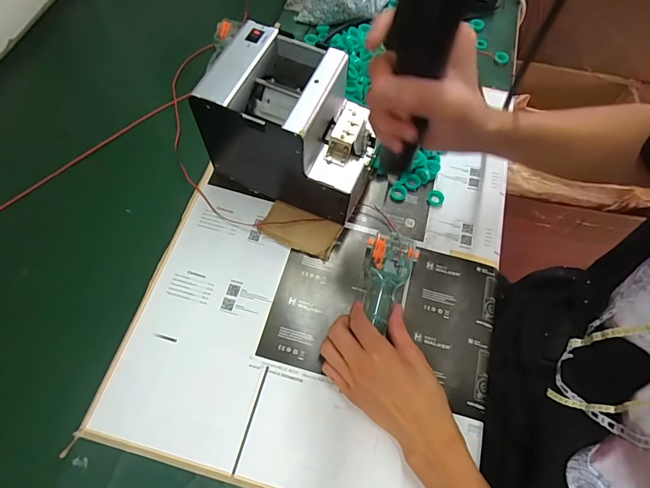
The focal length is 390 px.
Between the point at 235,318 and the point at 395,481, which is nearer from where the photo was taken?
the point at 395,481

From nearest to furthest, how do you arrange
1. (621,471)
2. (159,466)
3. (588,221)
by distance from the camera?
(621,471)
(159,466)
(588,221)

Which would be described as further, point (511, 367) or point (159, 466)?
point (511, 367)

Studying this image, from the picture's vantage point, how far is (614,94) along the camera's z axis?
0.887m

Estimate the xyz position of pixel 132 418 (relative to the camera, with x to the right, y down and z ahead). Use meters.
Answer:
(-0.195, 0.176, 0.393)

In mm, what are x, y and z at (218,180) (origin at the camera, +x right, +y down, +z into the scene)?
(-141, -84, 515)

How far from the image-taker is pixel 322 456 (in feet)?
1.284

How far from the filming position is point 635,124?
38.3 centimetres

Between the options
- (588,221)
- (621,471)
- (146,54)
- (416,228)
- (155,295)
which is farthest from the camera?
(146,54)

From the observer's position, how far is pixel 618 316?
1.114 feet

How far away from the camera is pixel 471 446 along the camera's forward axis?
40.0cm

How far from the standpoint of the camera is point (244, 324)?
0.441 metres

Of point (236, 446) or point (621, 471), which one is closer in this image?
point (621, 471)

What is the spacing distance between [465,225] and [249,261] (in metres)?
0.280

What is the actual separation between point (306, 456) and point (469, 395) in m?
0.184

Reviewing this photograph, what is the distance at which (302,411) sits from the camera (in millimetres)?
407

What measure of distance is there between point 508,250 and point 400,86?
0.757 meters

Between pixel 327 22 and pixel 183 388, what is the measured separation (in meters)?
0.584

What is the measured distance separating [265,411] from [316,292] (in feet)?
0.456

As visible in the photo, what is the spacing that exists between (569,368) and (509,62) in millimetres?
488

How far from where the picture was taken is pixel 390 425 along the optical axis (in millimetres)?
381

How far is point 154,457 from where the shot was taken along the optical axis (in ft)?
1.255

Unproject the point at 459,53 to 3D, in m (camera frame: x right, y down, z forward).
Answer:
(0.099, -0.140, 0.286)
